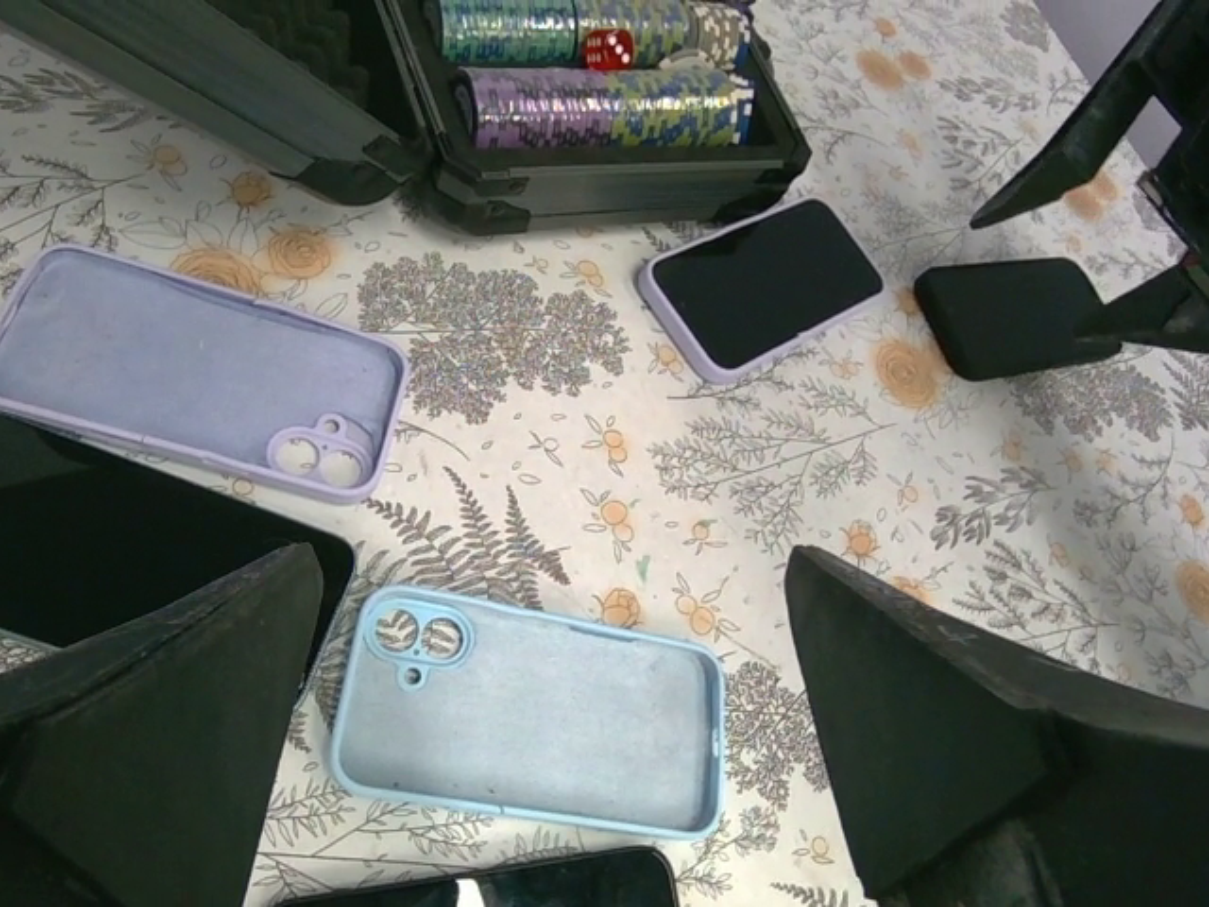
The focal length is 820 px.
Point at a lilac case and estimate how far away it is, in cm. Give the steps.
Pixel: (136, 358)
Edges: (0, 317), (394, 430)
Span in the image = sqrt((394 - 0)^2 + (430 - 317)^2) = 410 px
Real span: about 15.3 cm
Depth = focal length * real span / span in the image = 820 * 15.3 / 410 = 30.6 cm
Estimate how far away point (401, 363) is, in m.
0.35
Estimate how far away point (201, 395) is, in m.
0.32
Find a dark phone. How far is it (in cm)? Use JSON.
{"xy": [48, 539], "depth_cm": 27.7}
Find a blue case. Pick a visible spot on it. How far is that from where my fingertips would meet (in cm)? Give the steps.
Where the fingertips would meet: at (543, 564), depth: about 14.9 cm
Blue case: at (520, 713), depth: about 31.0 cm
Forward = object depth - fingertip depth = 31.0 - 14.9 = 16.1 cm
Right of the fingertips: about -1.1 cm
Down from the fingertips: about 7.7 cm
Straight-line distance = sqrt(forward^2 + right^2 + down^2) = sqrt(16.1^2 + (-1.1)^2 + 7.7^2) = 17.9 cm
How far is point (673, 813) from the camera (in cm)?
31.5
